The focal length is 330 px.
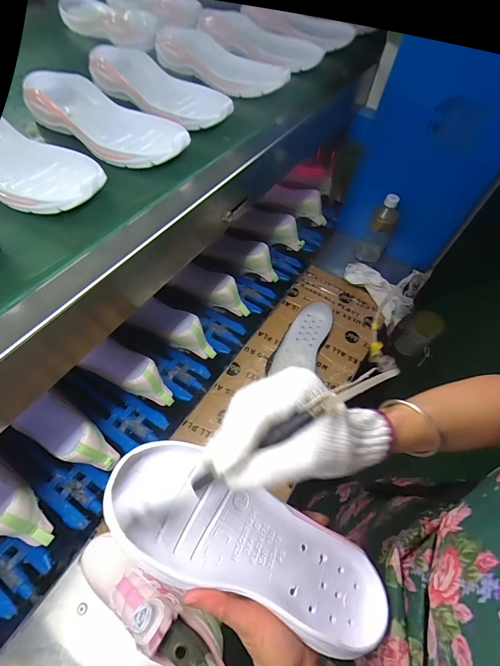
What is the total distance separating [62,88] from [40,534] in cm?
65.6

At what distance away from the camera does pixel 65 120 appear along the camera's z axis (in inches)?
16.61

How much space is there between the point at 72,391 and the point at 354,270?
0.679 m

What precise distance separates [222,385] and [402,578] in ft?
1.435

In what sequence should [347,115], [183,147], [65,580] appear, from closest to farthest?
[183,147], [65,580], [347,115]

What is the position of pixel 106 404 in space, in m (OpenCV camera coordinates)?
(-0.290, 0.144, 0.671)

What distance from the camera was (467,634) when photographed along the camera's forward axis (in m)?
0.186

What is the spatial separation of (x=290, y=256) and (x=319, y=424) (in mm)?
716

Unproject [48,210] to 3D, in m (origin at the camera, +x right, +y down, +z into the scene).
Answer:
(-0.218, -0.133, 0.358)

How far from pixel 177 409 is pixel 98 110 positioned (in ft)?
1.704

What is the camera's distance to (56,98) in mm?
451

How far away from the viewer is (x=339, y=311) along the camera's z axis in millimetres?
785

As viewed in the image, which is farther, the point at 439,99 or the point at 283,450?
the point at 439,99

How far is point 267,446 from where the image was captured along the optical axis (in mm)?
240

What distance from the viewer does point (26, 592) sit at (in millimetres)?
505

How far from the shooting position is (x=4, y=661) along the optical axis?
44.6cm

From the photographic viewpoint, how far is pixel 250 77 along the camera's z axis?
21.60 inches

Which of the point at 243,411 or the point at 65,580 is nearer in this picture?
the point at 243,411

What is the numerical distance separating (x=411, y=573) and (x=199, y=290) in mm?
632

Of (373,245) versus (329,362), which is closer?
(329,362)

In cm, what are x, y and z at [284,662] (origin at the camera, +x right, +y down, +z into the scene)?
(2.6, 24.6, 24.8)

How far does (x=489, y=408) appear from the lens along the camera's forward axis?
0.319 metres

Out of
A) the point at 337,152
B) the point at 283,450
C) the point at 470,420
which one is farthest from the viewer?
the point at 337,152
